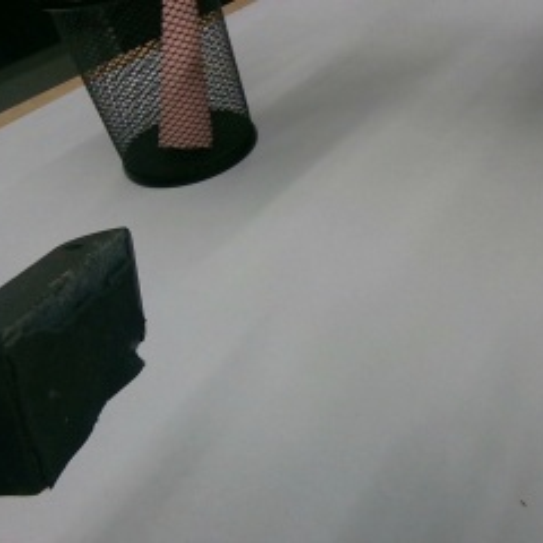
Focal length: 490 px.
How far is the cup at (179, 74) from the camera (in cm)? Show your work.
Physical size ≈ 7.8 cm
Endpoints: (92, 99), (234, 60)
Size in the image = √((234 − 92)² + (99 − 60)²) = 147 px
Distance from the camera = focal length × physical size / size in the image = 490 × 7.8 / 147 = 26.0 cm
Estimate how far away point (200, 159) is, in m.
0.277
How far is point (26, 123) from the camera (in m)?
0.382
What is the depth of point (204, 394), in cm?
16.8
